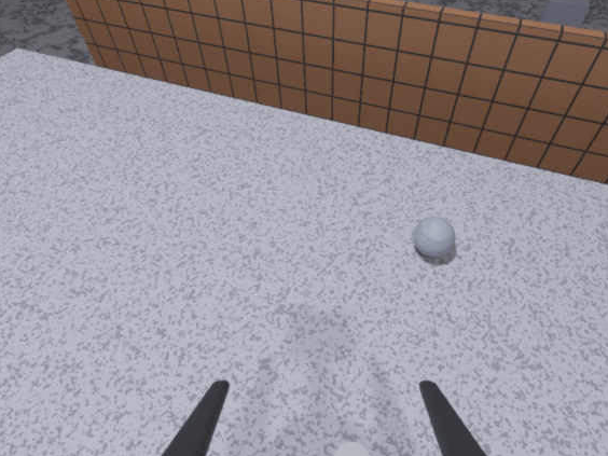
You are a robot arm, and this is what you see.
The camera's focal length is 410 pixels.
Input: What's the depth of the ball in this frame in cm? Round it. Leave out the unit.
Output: 38
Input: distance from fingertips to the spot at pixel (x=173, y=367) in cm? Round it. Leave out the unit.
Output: 24
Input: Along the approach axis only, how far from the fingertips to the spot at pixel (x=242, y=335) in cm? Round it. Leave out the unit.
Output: 19
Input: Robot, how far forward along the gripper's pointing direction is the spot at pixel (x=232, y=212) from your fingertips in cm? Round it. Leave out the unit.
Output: 31
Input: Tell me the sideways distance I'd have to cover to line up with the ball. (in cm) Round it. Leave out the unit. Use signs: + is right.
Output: +10
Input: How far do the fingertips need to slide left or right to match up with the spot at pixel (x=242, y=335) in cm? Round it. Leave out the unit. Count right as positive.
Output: -7
